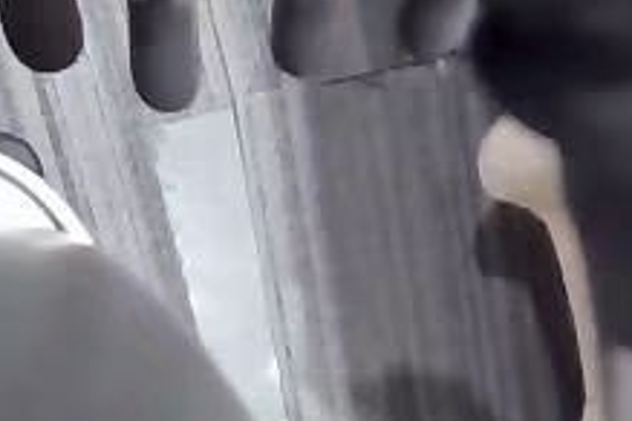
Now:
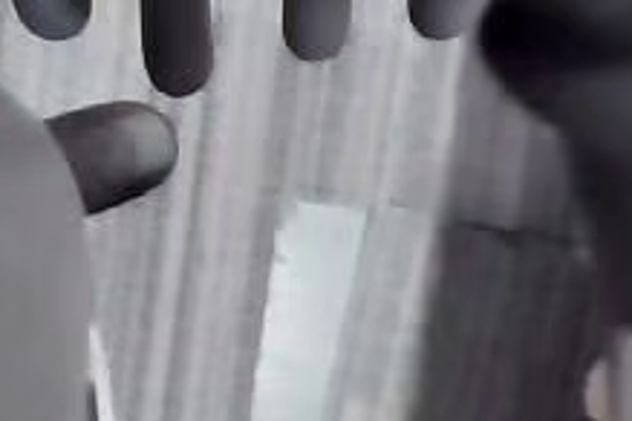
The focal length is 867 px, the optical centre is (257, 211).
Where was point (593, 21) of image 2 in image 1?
on the gripper
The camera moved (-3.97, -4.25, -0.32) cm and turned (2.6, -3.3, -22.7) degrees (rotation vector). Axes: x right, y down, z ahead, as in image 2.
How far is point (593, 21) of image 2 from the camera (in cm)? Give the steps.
Match in image 1: it moves with the camera, so can't triangulate
Depth by eye ≈ 6.3 cm
